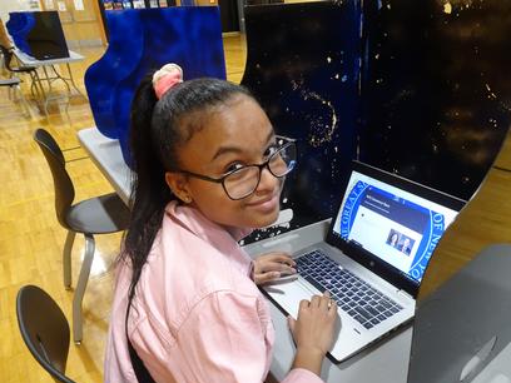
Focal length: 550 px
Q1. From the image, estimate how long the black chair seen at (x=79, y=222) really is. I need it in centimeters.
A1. roughly 65.3 cm

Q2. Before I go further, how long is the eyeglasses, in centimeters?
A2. roughly 18.6 cm

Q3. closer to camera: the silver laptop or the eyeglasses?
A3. the eyeglasses

